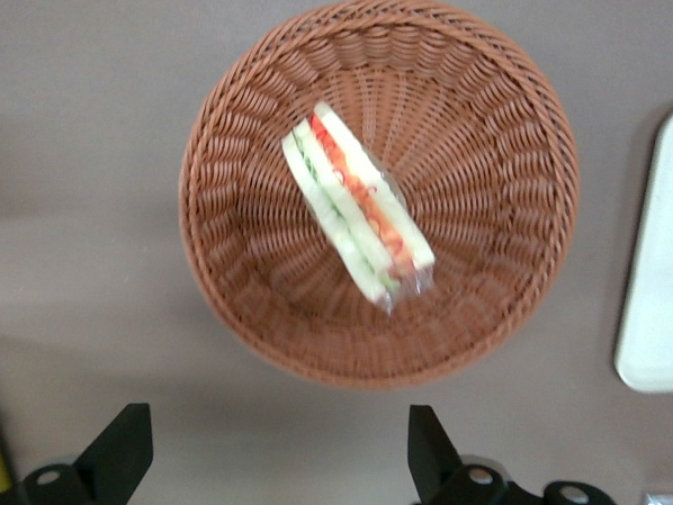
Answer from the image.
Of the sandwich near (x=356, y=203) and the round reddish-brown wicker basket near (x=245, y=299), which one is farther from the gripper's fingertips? the round reddish-brown wicker basket
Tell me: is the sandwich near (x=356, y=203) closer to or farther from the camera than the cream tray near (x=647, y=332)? closer
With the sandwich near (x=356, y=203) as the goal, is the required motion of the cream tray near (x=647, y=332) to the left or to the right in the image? left
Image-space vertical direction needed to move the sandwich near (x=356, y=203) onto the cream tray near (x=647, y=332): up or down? down
